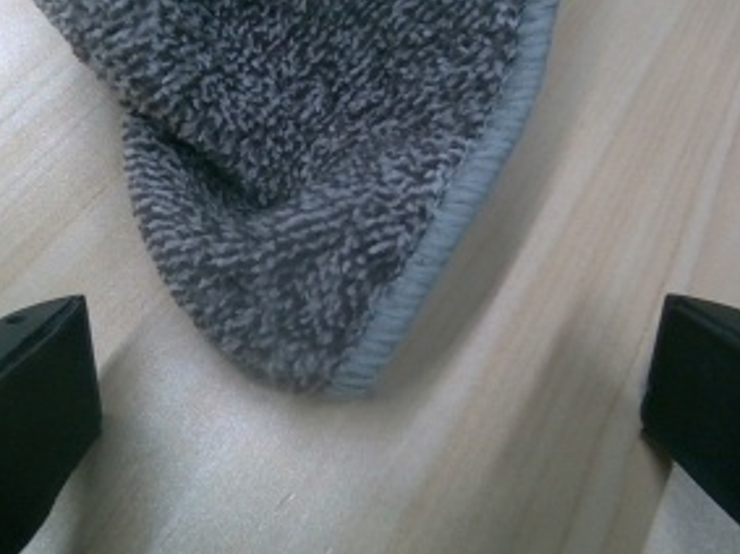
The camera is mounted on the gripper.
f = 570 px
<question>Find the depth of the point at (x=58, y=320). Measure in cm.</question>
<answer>roughly 7.2 cm</answer>
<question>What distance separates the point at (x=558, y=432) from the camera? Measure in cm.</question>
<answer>roughly 10.1 cm</answer>
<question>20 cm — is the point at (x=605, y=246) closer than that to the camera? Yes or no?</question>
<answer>yes</answer>
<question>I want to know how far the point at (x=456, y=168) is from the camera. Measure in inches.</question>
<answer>roughly 3.8 in</answer>
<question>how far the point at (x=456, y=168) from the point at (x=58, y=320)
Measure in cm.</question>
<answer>roughly 6.5 cm</answer>
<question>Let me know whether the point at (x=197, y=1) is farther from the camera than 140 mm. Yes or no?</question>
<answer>no</answer>
